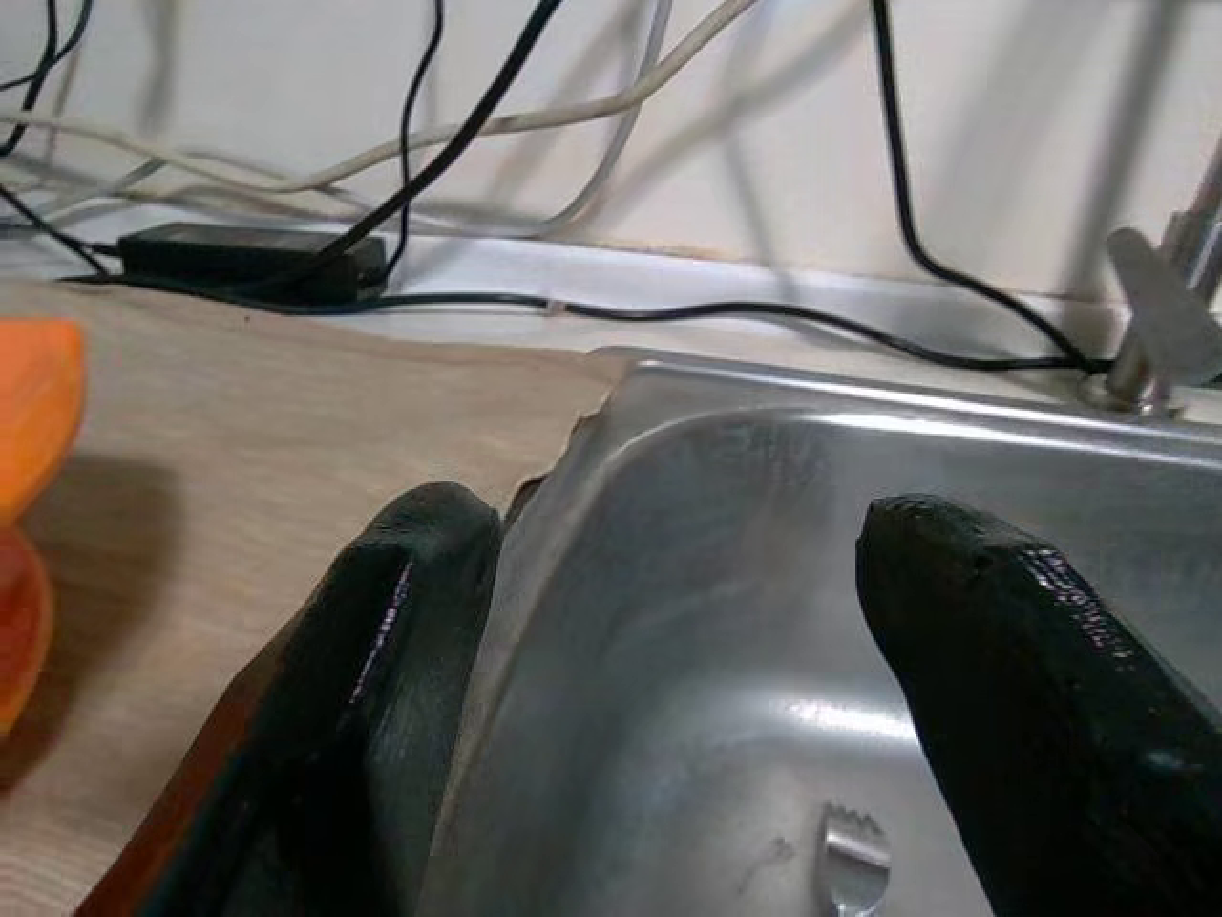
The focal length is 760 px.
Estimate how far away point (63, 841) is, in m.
0.121
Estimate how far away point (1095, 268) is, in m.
0.402
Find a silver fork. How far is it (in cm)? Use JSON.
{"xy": [854, 851], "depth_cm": 34.3}
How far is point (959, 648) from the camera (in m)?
0.078
